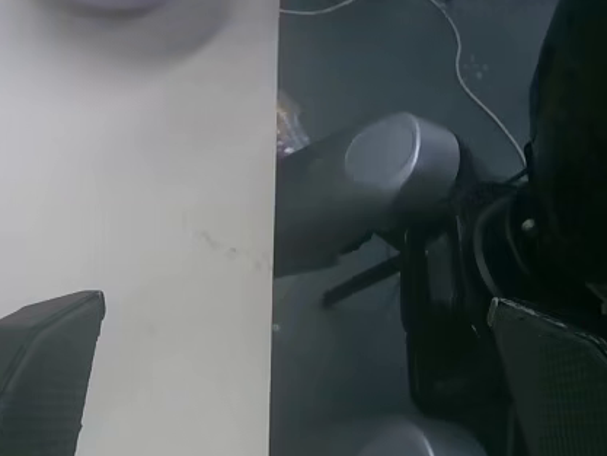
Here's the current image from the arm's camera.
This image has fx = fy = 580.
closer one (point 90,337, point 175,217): point 90,337
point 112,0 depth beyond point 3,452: 26.5 cm
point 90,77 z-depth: 32.5 cm
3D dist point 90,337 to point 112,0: 28.5 cm
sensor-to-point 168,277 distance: 27.7 cm
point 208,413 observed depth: 25.0 cm
